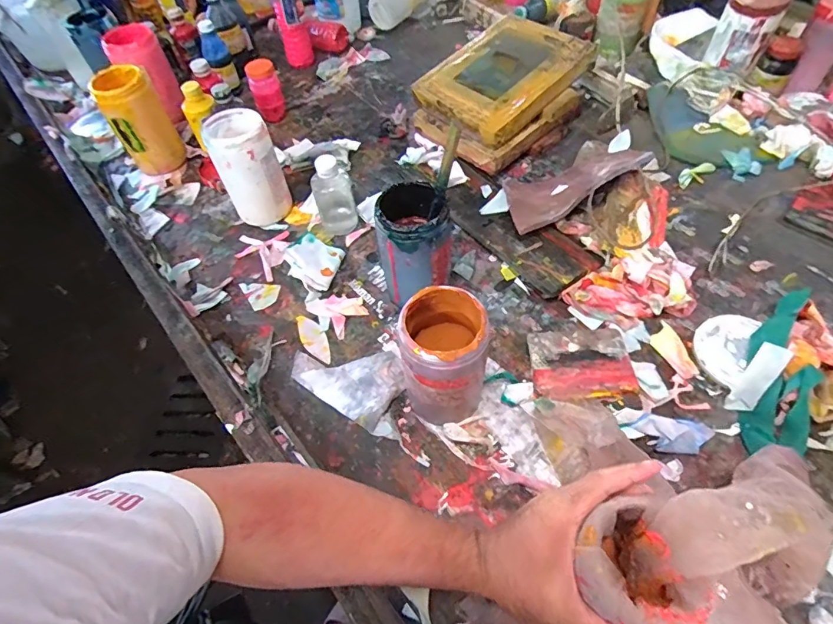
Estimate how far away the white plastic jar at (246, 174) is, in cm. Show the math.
Endpoints: (225, 109), (272, 224)
Actual span ≈ 20.5 cm
Apparent span = √((272 - 225)² + (224 - 109)²) = 124 px
Focal length ≈ 460 px
Depth = focal length · actual span / apparent span = 460 · 20.5 / 124 = 76.0 cm
